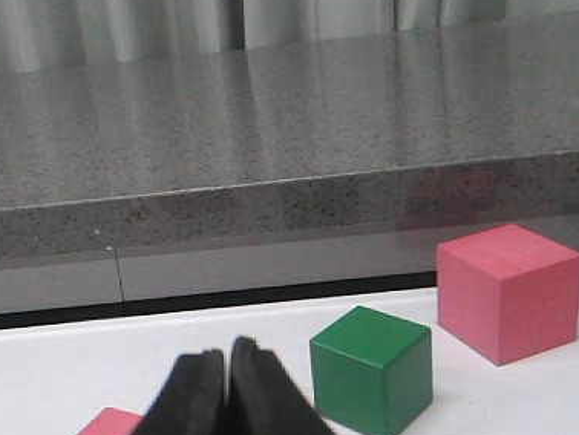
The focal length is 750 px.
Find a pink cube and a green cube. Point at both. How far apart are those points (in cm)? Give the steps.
Pink cube: at (507, 279), depth ≈ 43.8 cm
Green cube: at (371, 356), depth ≈ 39.5 cm
Offset in the image plane ≈ 9.5 cm
Depth offset = 43.8 − 39.5 = 4.3 cm
Straight-line distance = √(offset in the image plane² + depth offset²) = √(9.5² + 4.3²) = 10.4 cm
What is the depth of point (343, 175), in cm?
52.4
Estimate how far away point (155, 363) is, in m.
0.504
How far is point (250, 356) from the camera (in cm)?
11.6
